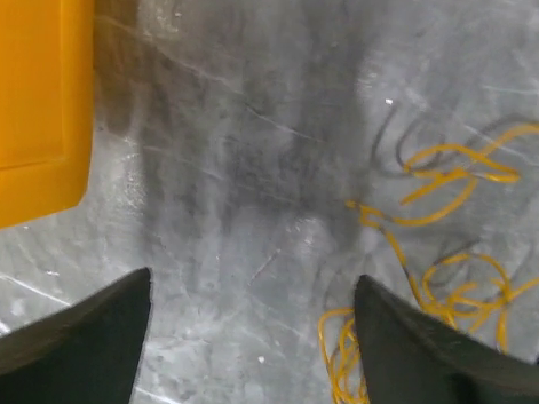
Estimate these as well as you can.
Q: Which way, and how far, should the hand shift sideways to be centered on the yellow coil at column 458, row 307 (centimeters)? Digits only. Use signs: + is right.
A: 8.1
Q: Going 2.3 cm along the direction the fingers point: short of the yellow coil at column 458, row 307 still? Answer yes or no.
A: no
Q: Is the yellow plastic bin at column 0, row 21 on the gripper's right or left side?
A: left
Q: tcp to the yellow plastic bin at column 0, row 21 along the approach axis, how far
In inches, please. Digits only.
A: 0.2
